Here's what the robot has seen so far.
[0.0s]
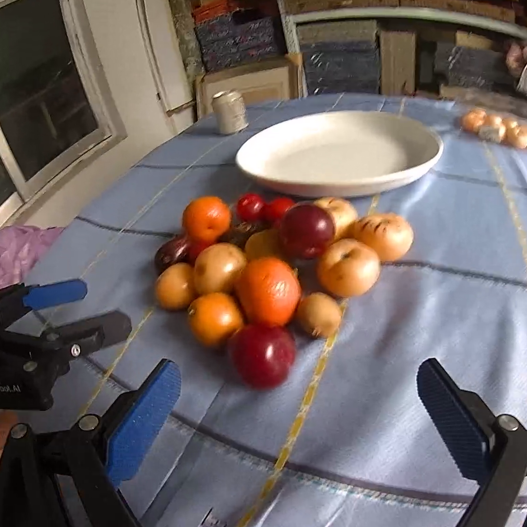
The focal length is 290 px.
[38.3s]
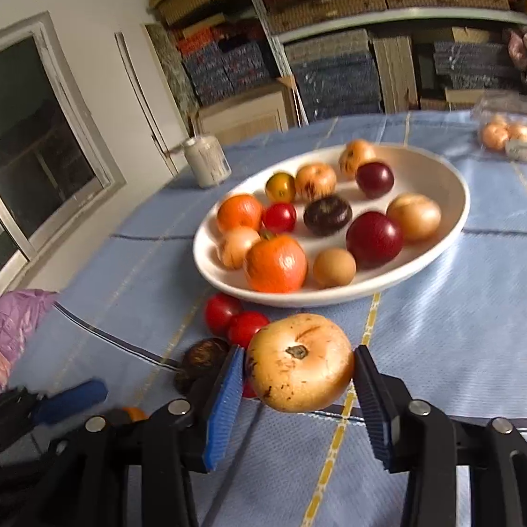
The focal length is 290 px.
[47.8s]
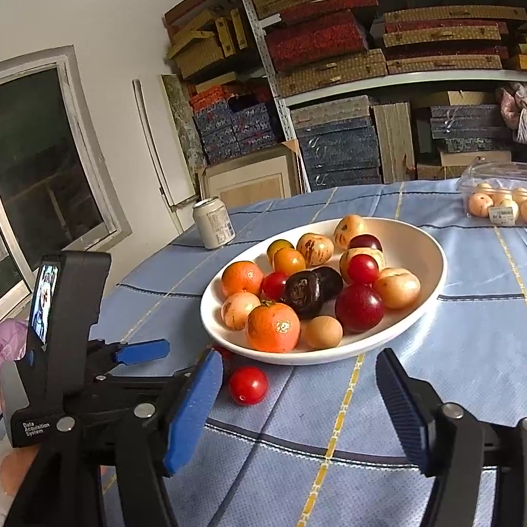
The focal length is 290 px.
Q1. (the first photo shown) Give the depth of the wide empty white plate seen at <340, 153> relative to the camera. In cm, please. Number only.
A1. 36.2

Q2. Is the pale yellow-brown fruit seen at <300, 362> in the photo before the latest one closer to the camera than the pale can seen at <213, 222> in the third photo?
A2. Yes.

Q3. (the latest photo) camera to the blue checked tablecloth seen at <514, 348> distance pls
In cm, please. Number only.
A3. 17.8

